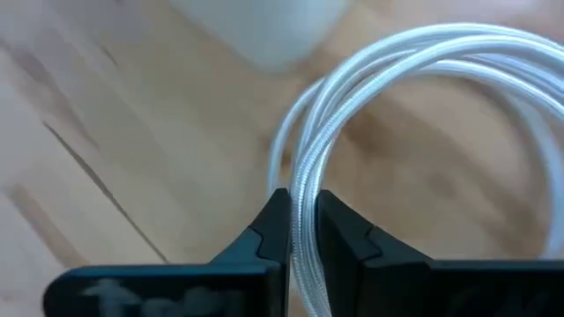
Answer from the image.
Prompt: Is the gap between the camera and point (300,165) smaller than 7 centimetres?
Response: Nope.

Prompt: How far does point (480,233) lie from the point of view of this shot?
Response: 13.6 centimetres.

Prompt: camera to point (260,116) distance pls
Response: 15.5 centimetres.

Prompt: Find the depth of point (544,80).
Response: 11.6 centimetres.

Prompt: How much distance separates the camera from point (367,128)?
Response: 14.8 centimetres.

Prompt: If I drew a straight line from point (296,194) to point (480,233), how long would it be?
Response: 9.9 centimetres.

